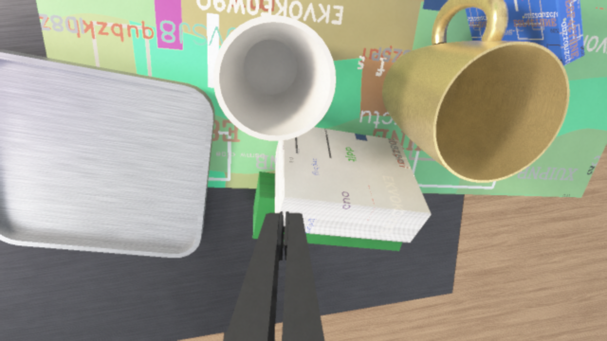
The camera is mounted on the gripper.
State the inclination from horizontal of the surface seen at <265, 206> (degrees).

0

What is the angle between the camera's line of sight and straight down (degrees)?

24

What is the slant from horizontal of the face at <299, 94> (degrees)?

83

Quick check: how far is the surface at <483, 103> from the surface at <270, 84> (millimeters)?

161

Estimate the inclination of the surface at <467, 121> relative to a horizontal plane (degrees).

84

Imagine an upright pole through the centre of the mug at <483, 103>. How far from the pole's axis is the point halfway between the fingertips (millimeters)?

126

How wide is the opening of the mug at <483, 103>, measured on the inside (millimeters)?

76

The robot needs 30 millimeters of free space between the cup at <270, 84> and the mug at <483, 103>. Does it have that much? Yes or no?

yes

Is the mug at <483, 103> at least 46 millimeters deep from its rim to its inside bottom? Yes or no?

yes

